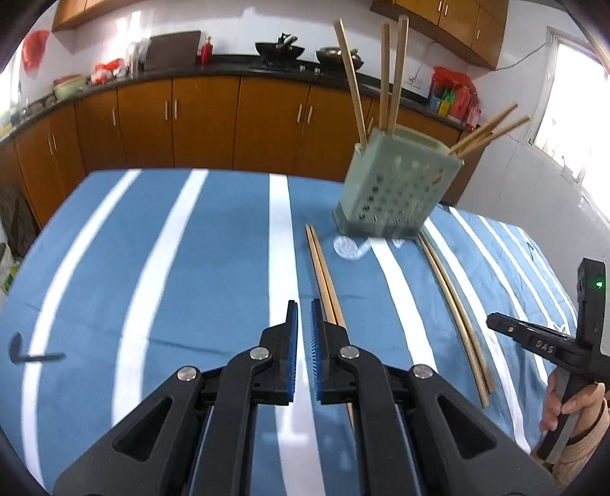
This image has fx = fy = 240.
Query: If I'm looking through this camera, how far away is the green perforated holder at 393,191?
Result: 26.1 cm
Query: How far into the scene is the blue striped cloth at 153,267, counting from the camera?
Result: 20.5 cm
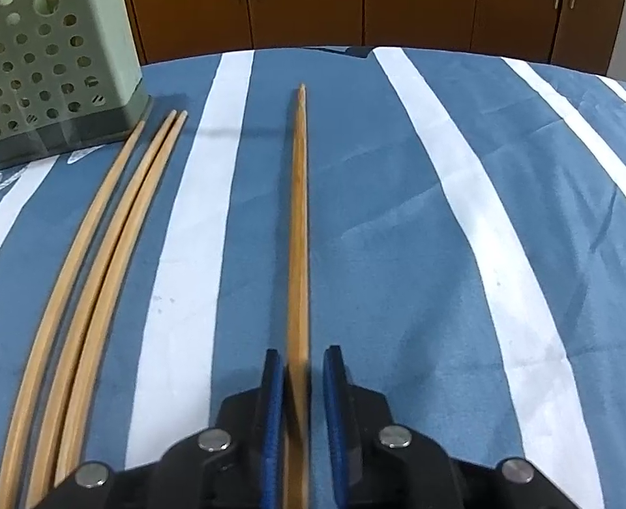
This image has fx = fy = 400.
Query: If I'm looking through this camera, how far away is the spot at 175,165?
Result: 20.9 cm
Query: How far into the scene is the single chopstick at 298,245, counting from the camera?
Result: 16.1 cm
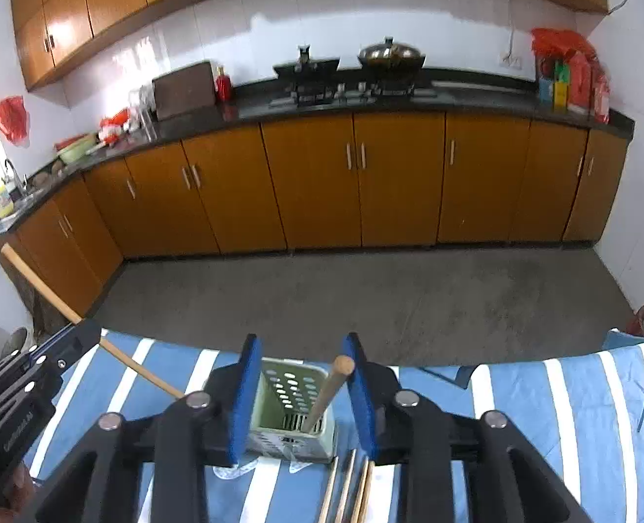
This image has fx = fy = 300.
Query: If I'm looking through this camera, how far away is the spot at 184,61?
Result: 139.3 cm
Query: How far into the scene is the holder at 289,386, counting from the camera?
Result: 26.4 cm
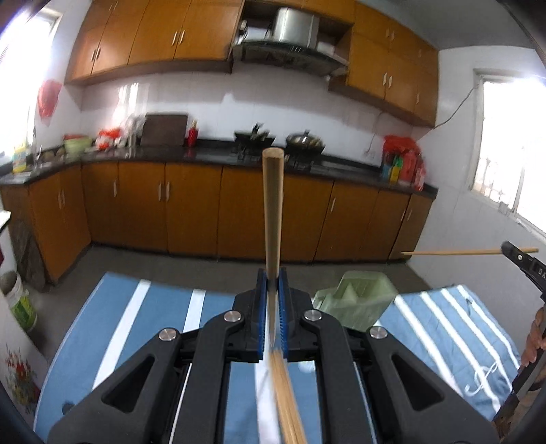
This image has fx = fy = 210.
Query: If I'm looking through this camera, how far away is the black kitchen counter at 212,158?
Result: 129.0 cm
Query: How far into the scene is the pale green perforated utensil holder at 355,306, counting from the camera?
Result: 28.3 cm
